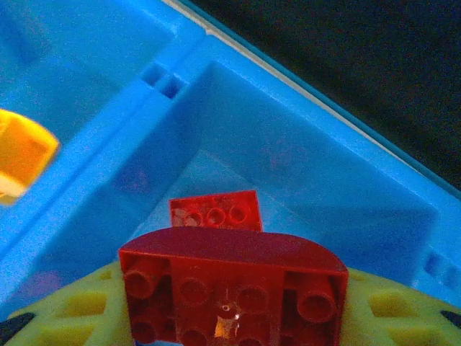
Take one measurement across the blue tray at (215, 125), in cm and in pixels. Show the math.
True size: about 16.3 cm
Opposite edges: (43, 176), (413, 169)
Size in the image = sqrt((413 - 43)^2 + (176 - 169)^2) = 370 px
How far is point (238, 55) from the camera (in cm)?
13.7
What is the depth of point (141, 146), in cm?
12.0
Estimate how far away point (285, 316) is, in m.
0.08
